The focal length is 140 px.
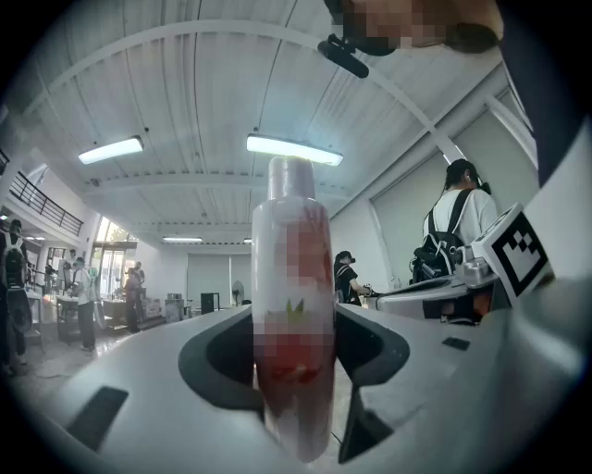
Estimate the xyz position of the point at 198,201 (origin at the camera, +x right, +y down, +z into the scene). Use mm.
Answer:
(-2034, -759, 2509)

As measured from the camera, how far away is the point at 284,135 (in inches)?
61.00

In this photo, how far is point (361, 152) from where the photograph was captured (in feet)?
6.048

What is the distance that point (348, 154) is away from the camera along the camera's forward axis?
1.886 metres

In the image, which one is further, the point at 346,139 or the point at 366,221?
the point at 366,221

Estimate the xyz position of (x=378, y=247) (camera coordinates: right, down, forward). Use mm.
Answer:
(1542, 182, 2419)

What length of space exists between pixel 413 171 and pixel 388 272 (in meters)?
1.761

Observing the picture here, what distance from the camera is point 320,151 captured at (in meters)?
1.479

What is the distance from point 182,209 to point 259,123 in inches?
103.35

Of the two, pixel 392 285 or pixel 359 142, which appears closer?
pixel 359 142

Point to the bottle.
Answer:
(290, 305)

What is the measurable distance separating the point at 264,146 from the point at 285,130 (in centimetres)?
42.1

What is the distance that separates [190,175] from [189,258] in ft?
12.878

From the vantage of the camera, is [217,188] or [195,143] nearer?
[195,143]

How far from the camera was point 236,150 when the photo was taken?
1.653 metres

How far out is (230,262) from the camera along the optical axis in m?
4.870

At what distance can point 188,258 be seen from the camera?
4425 mm

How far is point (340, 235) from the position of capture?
3.422 metres
